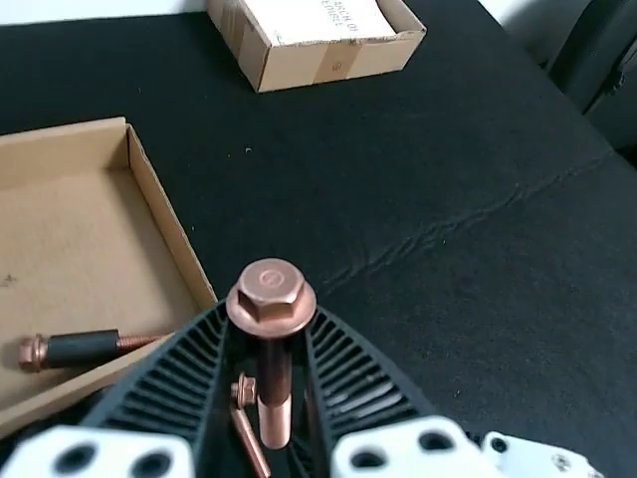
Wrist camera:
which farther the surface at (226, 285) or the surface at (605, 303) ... surface at (605, 303)
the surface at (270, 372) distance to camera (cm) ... 11.0
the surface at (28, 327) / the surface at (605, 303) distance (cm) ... 44.1
